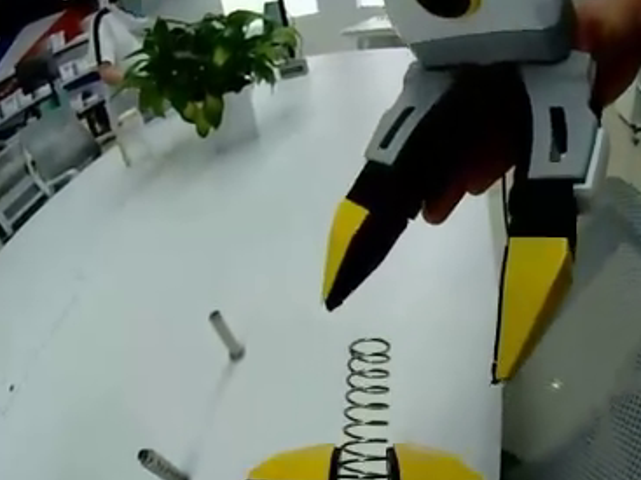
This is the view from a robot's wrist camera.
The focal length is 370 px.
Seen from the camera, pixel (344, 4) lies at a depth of 180.4 in.
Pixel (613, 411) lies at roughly 7.1 in from the camera.
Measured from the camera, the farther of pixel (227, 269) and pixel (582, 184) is pixel (227, 269).
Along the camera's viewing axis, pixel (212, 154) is 31.4 in out.
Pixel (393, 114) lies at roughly 6.7 in from the camera.
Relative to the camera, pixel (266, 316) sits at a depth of 14.5 in.
